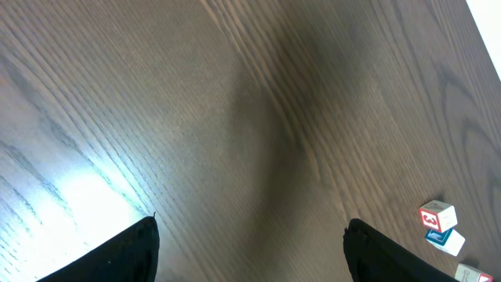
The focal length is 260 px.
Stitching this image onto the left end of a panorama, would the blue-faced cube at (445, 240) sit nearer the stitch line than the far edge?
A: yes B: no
A: yes

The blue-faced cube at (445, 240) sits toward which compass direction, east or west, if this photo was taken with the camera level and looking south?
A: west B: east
A: west

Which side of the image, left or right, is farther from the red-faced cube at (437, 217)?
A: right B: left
B: left

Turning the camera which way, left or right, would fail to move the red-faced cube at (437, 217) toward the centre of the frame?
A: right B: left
B: left

